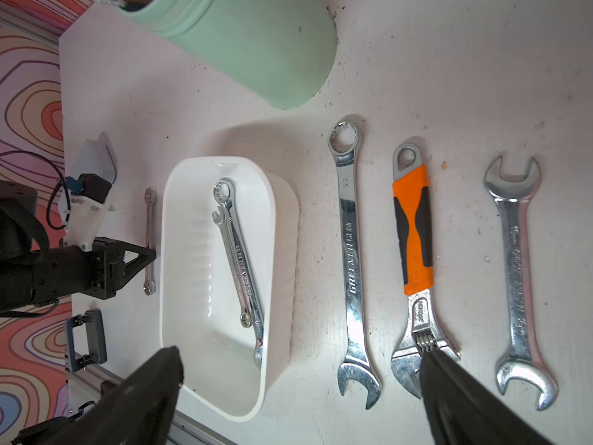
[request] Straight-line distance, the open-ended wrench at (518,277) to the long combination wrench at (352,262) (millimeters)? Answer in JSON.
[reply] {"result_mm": 130}
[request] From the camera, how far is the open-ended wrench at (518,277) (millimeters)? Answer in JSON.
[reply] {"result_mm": 181}
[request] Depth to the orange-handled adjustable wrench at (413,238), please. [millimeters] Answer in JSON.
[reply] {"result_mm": 209}
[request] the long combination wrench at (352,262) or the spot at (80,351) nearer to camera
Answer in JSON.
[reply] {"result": "long combination wrench at (352,262)"}
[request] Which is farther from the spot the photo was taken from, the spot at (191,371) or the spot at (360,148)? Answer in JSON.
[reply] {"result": "spot at (191,371)"}
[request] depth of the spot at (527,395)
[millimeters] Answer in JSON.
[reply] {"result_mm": 181}
